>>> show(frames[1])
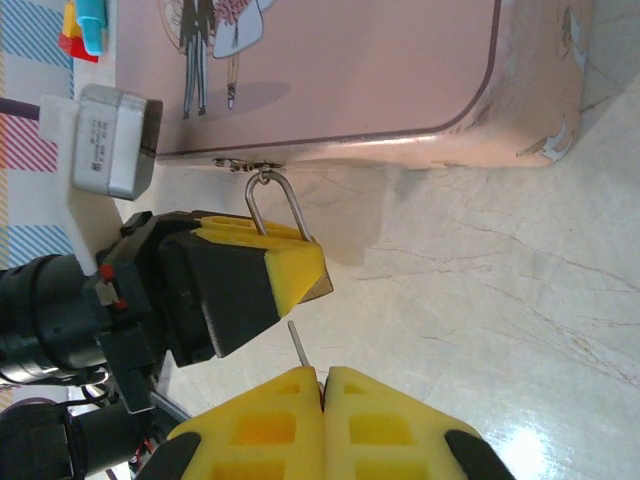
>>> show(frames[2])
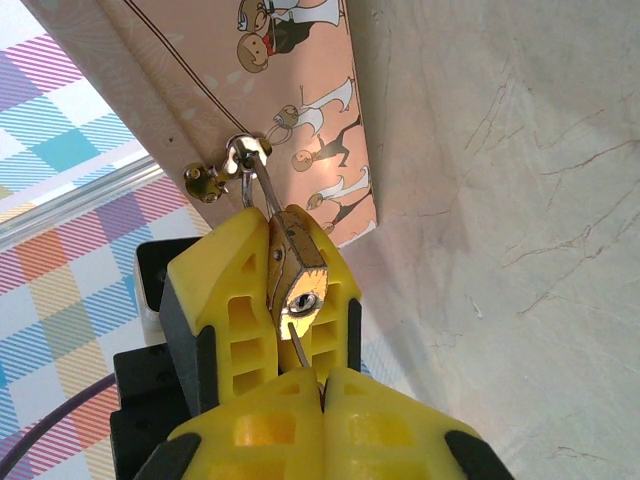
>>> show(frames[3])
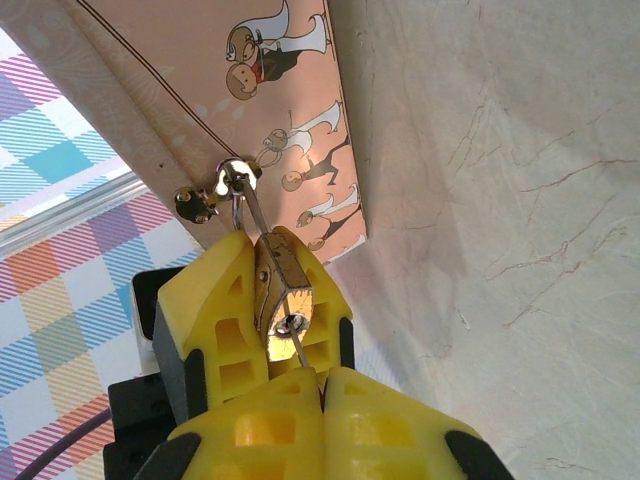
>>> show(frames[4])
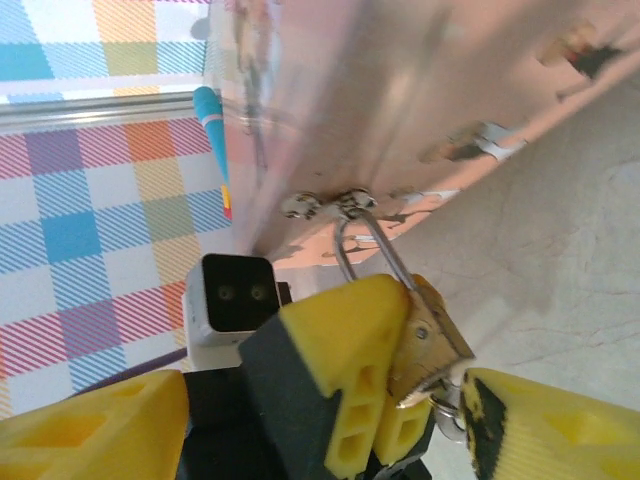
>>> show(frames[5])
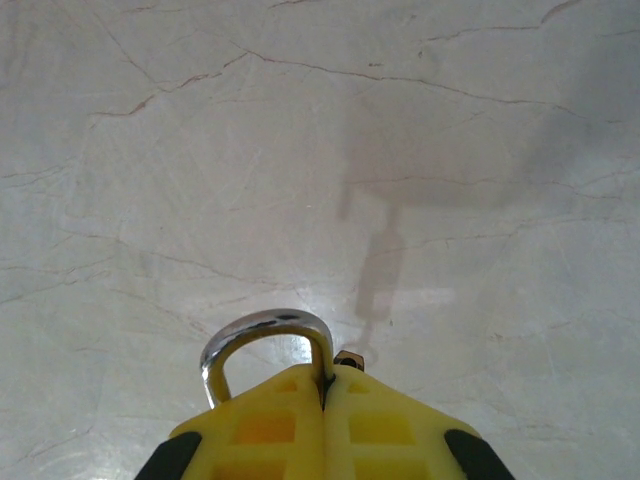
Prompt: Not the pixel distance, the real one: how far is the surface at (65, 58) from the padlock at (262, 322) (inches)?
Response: 5.3 in

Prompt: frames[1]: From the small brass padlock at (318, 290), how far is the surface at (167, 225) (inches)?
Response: 3.4 in

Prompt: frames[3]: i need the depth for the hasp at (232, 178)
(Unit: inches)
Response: 5.8 in

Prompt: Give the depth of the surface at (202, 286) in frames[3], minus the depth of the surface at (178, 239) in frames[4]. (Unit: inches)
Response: -26.3 in

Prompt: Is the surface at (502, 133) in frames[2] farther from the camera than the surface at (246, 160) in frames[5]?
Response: Nope

